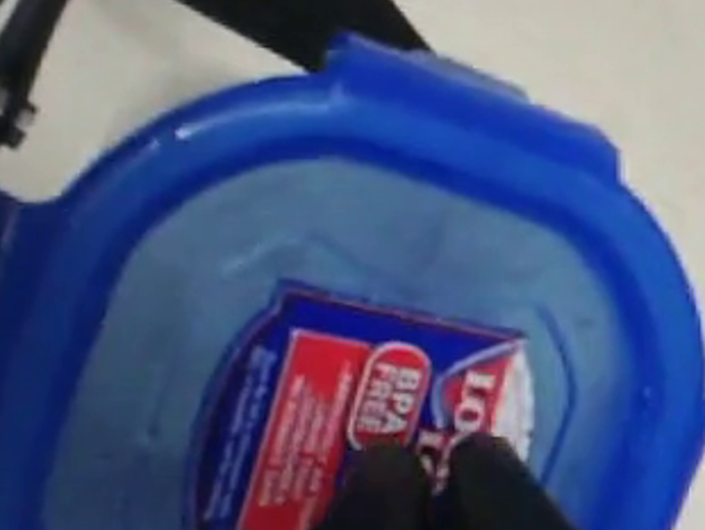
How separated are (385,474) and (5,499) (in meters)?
0.043

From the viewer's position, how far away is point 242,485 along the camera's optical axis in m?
0.129

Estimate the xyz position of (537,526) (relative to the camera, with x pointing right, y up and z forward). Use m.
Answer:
(0.016, -0.022, 0.094)

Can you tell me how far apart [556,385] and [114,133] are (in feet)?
0.803

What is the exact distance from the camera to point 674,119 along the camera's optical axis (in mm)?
336

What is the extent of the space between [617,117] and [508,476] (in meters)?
0.251

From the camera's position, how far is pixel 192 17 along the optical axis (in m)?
0.367

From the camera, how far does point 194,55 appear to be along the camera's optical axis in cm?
36.2

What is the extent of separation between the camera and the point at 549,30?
351 millimetres

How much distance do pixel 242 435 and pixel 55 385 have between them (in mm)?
21

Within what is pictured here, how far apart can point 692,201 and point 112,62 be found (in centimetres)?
18.7

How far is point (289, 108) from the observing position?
12.2 cm

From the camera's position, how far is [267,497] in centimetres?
13.0

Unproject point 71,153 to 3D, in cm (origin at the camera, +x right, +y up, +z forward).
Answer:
(-8.7, 3.5, 35.4)

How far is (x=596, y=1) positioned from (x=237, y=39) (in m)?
0.115

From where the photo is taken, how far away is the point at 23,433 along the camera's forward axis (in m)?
0.121

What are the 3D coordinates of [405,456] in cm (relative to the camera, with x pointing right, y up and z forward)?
(0.5, -1.9, 11.2)

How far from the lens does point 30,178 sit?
1.159ft
